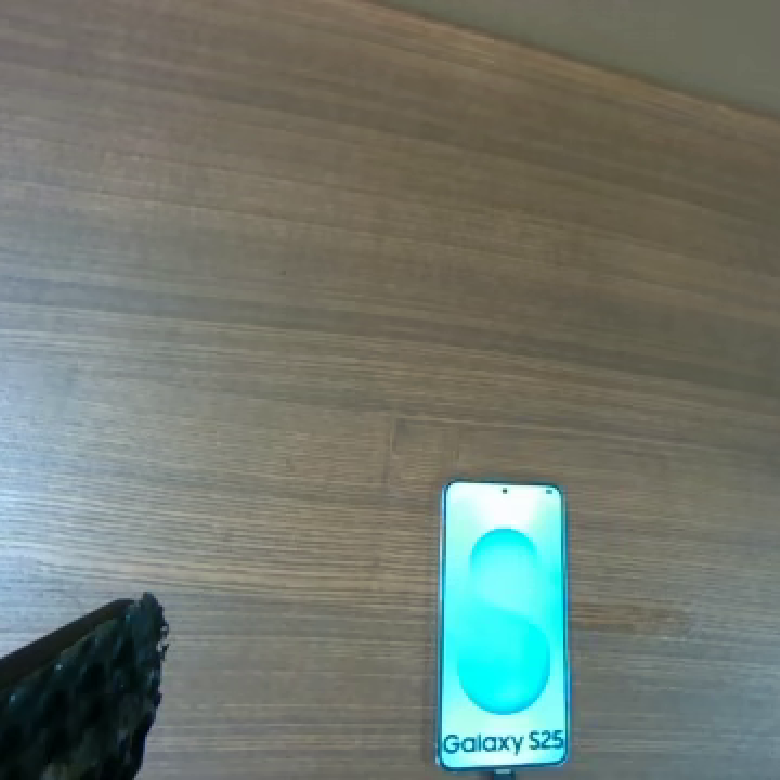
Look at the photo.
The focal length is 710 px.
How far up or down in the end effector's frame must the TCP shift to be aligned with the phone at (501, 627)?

20 cm down

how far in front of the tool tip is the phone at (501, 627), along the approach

about 21 cm

